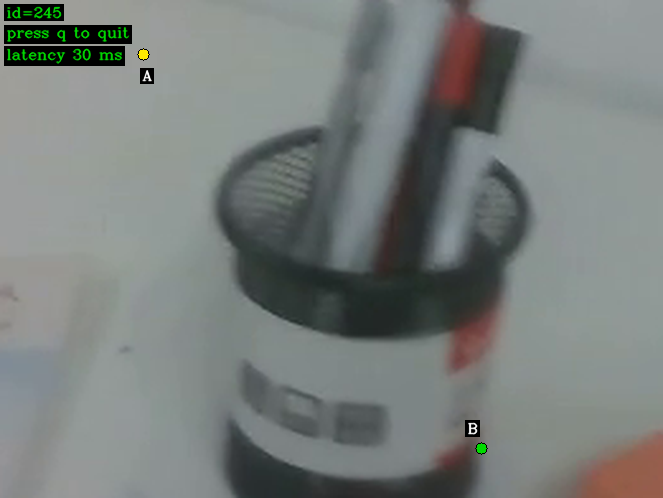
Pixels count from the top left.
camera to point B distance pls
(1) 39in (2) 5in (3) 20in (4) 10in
(3) 20in
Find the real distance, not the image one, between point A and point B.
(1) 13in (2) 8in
(1) 13in
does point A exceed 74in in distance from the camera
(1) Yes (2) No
(2) No
